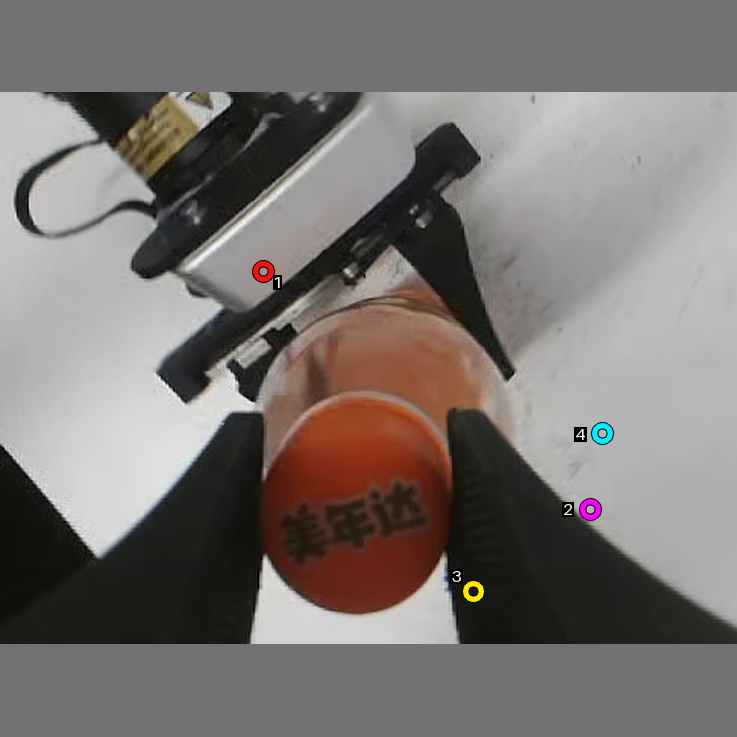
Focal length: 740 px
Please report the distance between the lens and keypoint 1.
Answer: 182 millimetres or so.
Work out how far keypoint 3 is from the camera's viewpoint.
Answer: The depth is 98 millimetres.
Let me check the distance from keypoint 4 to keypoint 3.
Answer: Close to 251 millimetres.
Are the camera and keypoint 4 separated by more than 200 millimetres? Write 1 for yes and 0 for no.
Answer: 1
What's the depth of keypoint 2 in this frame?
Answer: Depth: 338 millimetres.
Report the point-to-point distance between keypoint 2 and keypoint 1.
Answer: About 218 millimetres.
